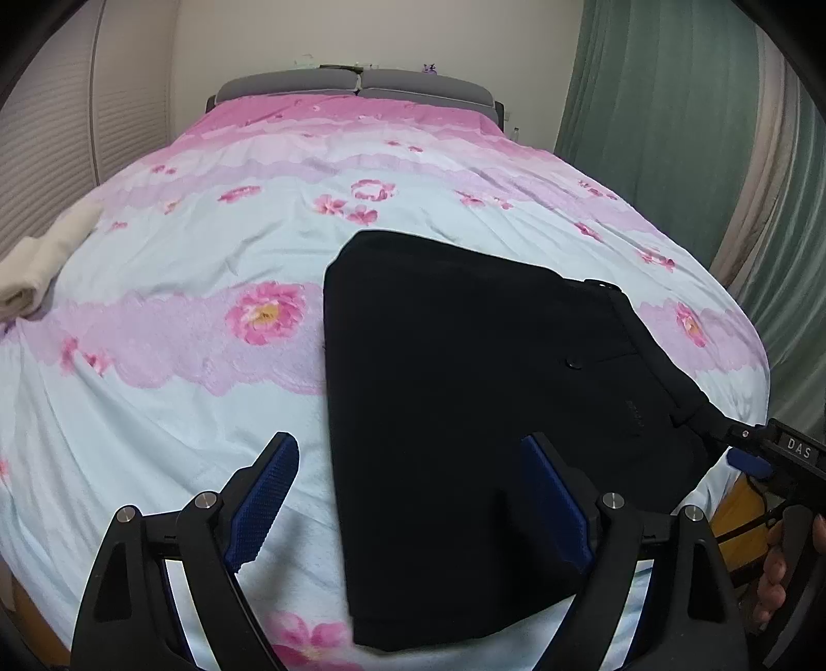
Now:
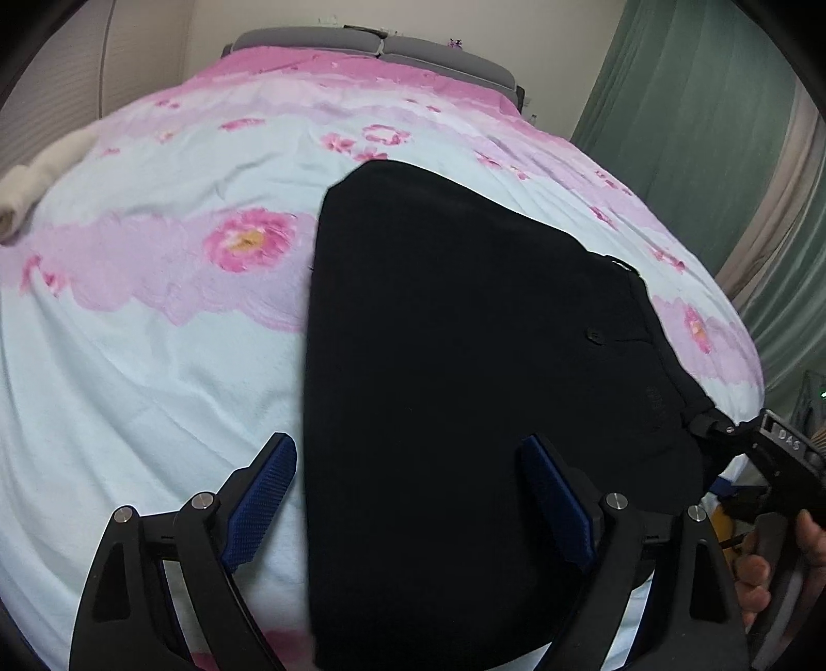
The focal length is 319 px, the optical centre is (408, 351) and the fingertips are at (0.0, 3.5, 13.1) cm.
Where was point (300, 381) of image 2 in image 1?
[326, 433]
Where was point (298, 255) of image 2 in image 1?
[310, 323]
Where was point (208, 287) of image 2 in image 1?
[238, 360]
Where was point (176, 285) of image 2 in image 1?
[210, 360]
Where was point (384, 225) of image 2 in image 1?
[378, 293]
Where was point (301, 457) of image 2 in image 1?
[333, 492]
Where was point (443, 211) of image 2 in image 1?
[428, 270]
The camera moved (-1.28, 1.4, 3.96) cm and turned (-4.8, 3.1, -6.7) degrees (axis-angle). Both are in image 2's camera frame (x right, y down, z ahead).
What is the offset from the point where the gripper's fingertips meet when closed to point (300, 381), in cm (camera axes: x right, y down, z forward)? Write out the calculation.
Same point in image 1: (326, 433)
Lens distortion: too large to triangulate
Depth by eye: about 15.0 cm
Right of the camera: about -5.4 cm
Down from the camera: about 1.4 cm
From the fingertips = (right, down, depth) - fingertips = (-5.4, 1.4, 15.0) - (0.0, 3.5, 13.1) = (-5.4, -2.1, 1.9) cm
If I closed now, would that point be between the fingertips? no
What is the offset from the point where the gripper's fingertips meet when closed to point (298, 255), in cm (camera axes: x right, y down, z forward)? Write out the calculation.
Same point in image 1: (310, 323)
Lens distortion: too large to triangulate
Depth by eye: about 20.7 cm
Right of the camera: about -7.7 cm
Down from the camera: about -6.7 cm
From the fingertips = (right, down, depth) - fingertips = (-7.7, -6.7, 20.7) - (0.0, 3.5, 13.1) = (-7.7, -10.2, 7.6) cm
If I closed now, would that point be between the fingertips? no
